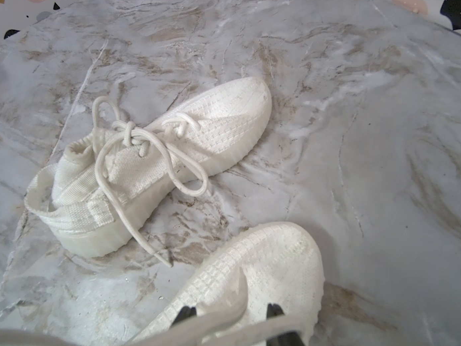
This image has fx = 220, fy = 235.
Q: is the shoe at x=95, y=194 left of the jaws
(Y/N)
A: Y
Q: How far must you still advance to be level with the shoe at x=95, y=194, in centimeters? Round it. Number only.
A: 8
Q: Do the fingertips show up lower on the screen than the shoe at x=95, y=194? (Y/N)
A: Y
